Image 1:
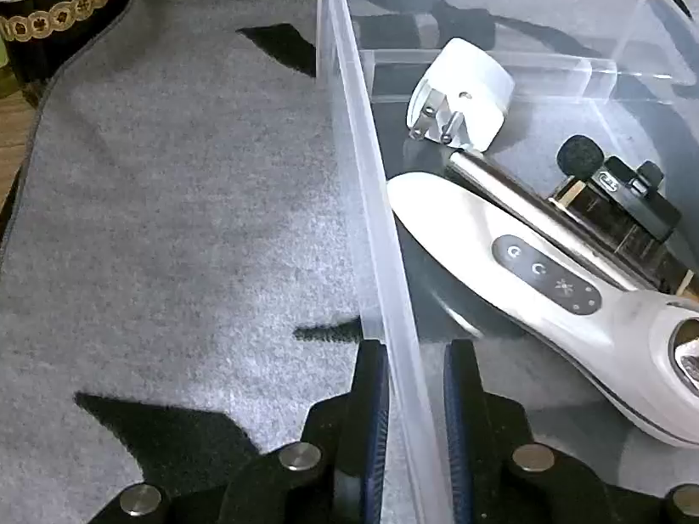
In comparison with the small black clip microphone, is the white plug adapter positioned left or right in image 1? left
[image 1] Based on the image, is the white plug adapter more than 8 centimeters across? No
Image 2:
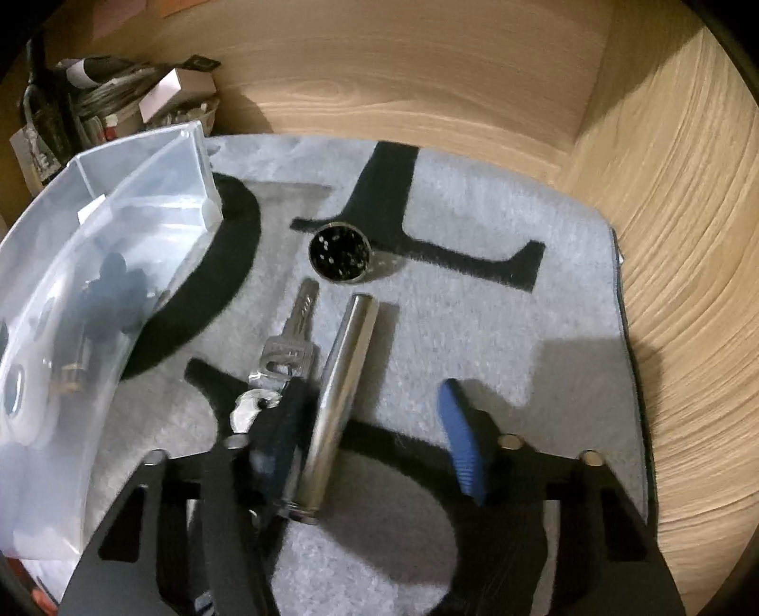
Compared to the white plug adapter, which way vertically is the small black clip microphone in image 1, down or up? down
